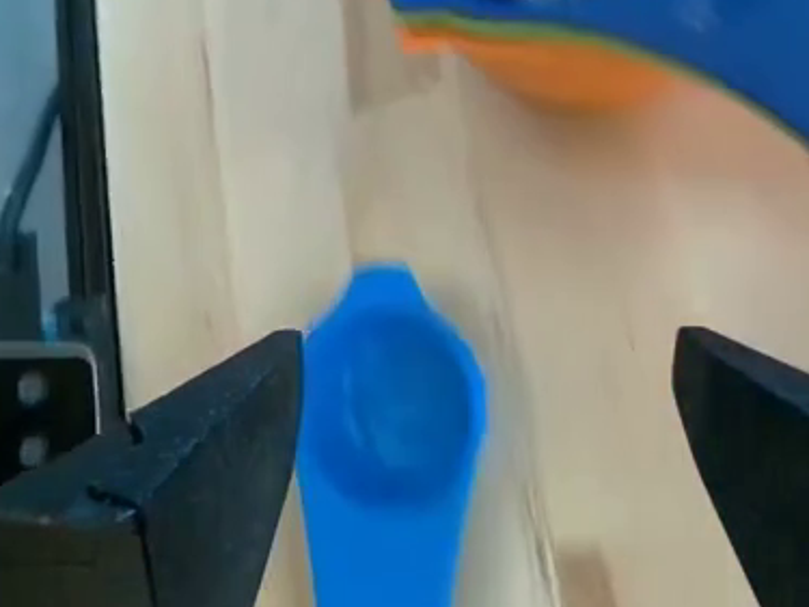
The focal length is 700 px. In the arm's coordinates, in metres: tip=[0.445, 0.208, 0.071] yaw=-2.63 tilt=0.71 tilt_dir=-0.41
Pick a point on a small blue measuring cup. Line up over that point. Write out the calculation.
Small blue measuring cup: pixel (382, 402)
Where the gripper would land: (606, 362)
Error right in the picture ≈ -0.055 m
Error up in the picture ≈ -0.010 m
Picture right, in the arm's axes = (cos(yaw), sin(yaw)) = (cos(-2.63), sin(-2.63)) = (-0.872, -0.490)
Picture up, in the arm's axes = (-sin(yaw), cos(yaw)) = (0.490, -0.872)
Move = error right · picture right + error up · picture up = -0.055 · (-0.872, -0.490) + (-0.010) · (0.490, -0.872) = (0.043, 0.036) m
Goal = tip + move = (0.445, 0.208) + (0.043, 0.036) = (0.488, 0.244) m
Length of the move = √(0.043² + 0.036²) = 0.056 m
Lined up before moving (within 0.02 m)? 0.056 ≥ 0.02, so no
